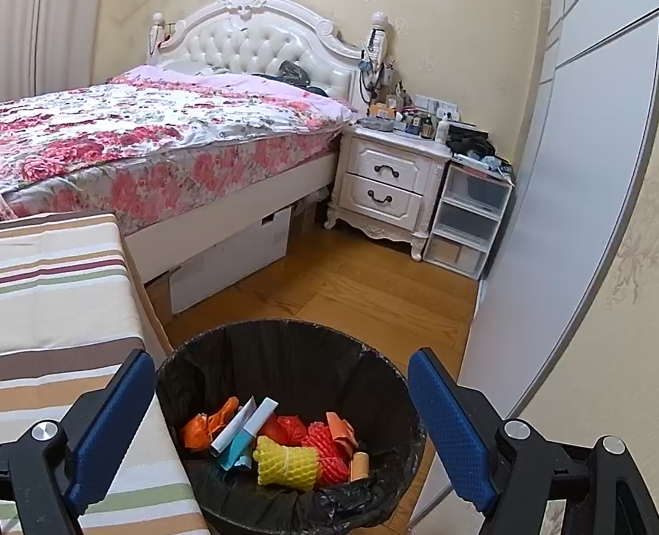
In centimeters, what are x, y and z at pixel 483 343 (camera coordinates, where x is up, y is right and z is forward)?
(-22.0, 45.3, 101.5)

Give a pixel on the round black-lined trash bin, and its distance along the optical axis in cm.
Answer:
(221,356), 41.5 cm

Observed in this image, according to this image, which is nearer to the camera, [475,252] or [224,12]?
[475,252]

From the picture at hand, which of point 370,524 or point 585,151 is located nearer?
point 370,524

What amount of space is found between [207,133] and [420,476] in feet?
3.670

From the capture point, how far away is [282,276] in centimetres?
154.5

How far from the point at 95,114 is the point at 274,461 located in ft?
3.928

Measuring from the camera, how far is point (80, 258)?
348 mm

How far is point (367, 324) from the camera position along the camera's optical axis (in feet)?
4.500

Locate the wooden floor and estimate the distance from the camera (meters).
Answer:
[343, 283], 1.579 meters

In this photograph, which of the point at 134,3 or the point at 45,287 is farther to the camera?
the point at 134,3

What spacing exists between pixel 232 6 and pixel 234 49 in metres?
0.327

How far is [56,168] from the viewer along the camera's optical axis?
600 millimetres

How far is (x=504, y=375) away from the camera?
63.0cm

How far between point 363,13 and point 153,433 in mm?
2289

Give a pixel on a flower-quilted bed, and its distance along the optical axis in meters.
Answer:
[136,131], 0.847 meters

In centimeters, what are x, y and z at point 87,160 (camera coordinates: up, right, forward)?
(23.4, -52.1, 67.0)

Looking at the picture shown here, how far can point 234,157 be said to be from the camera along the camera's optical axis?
1.101 m

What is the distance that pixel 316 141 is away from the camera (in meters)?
1.554

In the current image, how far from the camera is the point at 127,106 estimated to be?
48.41 inches
